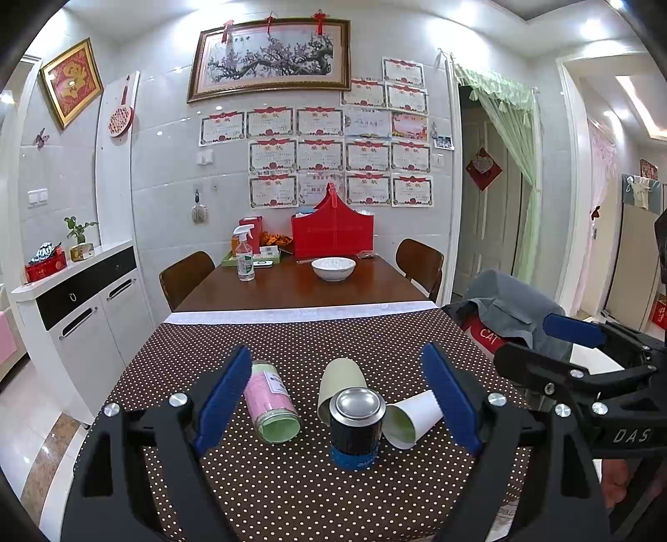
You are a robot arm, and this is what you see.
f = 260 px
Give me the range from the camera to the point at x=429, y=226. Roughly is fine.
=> 1.51 metres
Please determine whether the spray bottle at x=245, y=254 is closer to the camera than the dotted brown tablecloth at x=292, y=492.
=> No
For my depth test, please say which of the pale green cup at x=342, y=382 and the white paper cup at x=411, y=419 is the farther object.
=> The pale green cup
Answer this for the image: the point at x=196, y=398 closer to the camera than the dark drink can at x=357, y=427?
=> Yes
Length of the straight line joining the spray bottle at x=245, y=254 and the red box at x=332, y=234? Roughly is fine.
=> 0.48 metres
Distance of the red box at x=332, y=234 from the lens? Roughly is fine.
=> 1.25 metres
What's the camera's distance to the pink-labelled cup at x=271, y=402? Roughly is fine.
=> 0.32 metres
